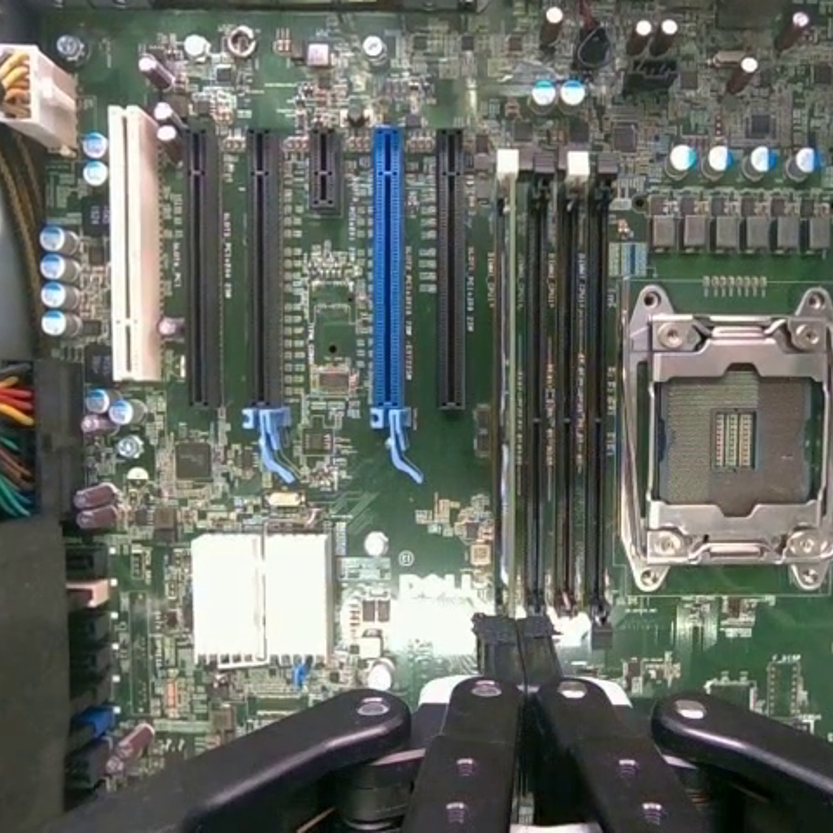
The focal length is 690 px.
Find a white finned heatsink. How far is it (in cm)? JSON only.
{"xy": [262, 589], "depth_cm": 22.4}
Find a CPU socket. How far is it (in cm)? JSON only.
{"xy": [736, 460], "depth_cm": 23.0}
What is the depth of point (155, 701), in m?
0.23
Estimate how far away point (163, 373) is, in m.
0.23
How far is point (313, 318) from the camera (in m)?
0.23
